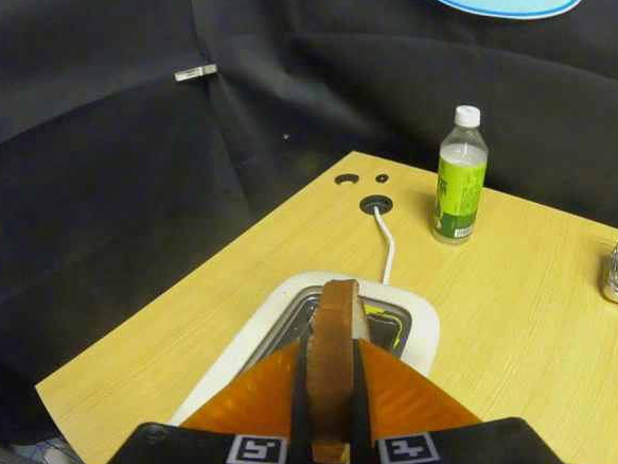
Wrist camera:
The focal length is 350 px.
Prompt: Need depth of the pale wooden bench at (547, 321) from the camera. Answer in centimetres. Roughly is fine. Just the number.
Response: 34

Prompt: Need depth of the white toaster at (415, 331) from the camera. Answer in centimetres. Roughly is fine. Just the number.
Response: 20

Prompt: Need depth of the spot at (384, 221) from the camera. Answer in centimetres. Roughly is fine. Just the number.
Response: 55

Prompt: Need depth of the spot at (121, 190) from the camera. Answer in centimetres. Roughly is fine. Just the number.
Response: 70

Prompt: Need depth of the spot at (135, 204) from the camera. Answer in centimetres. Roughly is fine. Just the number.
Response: 74

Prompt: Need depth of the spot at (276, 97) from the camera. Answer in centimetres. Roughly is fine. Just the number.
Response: 76

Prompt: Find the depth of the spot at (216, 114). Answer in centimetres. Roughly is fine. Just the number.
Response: 81

